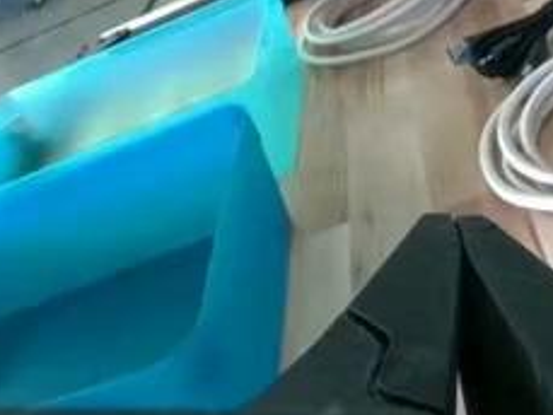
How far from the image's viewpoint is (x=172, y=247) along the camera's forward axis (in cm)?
47.6

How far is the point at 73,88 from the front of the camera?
658mm

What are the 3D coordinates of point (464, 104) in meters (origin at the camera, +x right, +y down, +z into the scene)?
(0.111, -0.060, 0.446)

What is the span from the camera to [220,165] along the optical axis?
445mm

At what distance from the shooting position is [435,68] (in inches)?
19.68

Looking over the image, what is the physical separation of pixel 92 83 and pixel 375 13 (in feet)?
0.781

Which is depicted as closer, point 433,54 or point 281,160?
point 281,160

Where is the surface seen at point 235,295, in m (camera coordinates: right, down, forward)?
(-0.015, 0.034, 0.321)

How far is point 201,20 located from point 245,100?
20.6 cm

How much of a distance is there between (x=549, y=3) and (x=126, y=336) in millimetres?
316

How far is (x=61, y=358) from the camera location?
443mm

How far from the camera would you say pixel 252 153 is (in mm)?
401

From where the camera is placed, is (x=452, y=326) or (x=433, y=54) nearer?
(x=452, y=326)

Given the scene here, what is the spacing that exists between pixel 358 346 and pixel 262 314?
0.278m

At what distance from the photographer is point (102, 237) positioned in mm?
479

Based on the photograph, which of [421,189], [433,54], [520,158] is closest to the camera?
[520,158]

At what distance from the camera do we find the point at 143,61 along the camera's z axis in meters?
0.641

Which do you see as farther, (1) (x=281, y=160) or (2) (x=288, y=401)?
(1) (x=281, y=160)

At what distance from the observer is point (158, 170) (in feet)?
1.483

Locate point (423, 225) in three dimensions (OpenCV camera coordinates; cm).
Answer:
(1.9, 0.2, 10.1)

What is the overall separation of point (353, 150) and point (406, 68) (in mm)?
90

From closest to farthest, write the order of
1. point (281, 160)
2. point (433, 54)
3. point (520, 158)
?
1. point (520, 158)
2. point (281, 160)
3. point (433, 54)

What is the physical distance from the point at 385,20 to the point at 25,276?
301 millimetres
